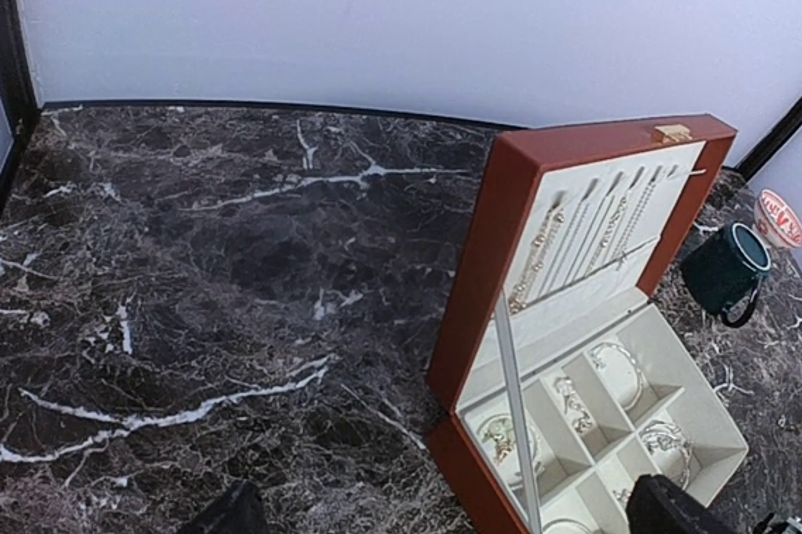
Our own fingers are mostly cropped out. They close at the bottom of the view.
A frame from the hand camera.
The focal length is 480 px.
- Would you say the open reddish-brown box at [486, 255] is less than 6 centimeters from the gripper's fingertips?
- no
